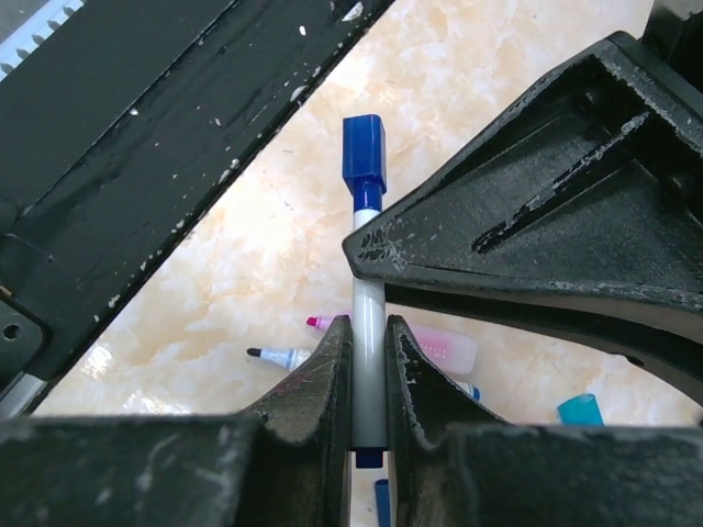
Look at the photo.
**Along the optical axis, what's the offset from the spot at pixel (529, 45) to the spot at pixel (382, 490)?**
-5.4 centimeters

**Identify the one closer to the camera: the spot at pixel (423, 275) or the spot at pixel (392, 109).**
the spot at pixel (423, 275)

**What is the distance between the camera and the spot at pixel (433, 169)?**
30.3 centimeters

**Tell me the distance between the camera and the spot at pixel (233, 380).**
27.0 centimeters

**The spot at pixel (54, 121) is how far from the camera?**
25.9 centimeters

